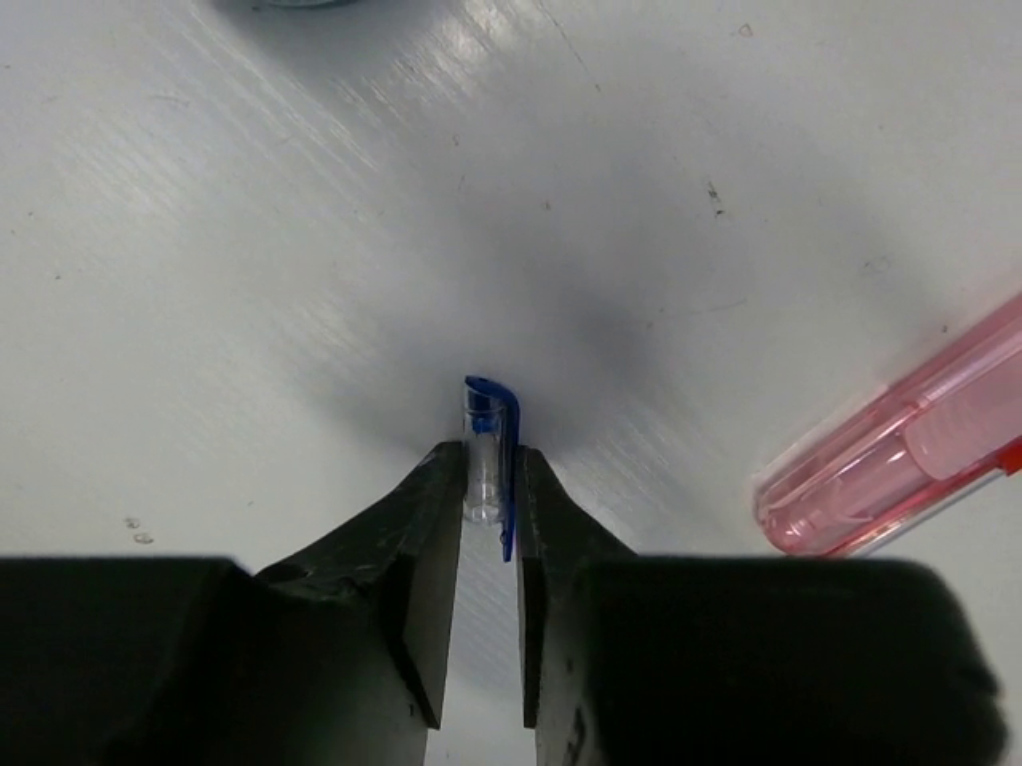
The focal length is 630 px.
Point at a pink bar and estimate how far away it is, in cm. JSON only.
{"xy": [895, 466], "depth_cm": 13.6}
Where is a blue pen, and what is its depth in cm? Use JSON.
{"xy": [486, 436], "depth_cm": 13.6}
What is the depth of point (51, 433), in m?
0.142
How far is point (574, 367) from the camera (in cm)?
13.2
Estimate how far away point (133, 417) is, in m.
0.139
